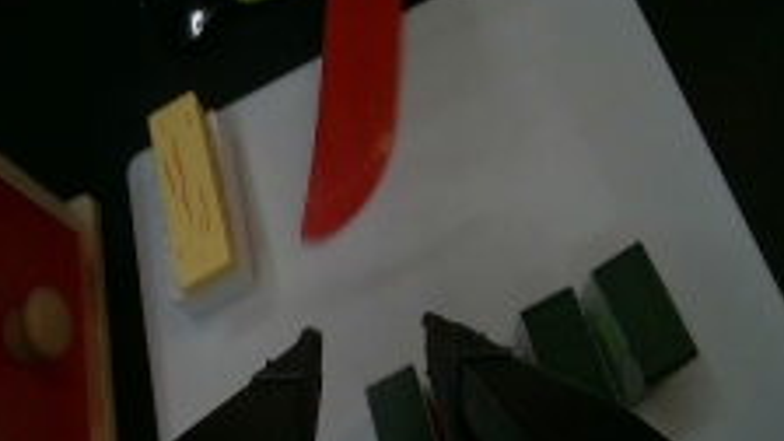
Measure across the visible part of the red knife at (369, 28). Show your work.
Physical size ≈ 4.3 cm
Edge pixels: (326, 24), (399, 31)
Apparent size = √((399 - 326)² + (31 - 24)²) = 73 px
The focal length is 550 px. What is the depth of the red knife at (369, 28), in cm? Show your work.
Depth = focal length × physical size / apparent size = 550 × 4.3 / 73 = 32.4 cm
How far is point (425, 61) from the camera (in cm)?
30.2
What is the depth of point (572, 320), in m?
0.21
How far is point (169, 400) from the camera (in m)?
0.29
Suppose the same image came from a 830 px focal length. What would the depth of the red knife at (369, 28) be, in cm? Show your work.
Depth = focal length × physical size / apparent size = 830 × 4.3 / 73 = 48.9 cm
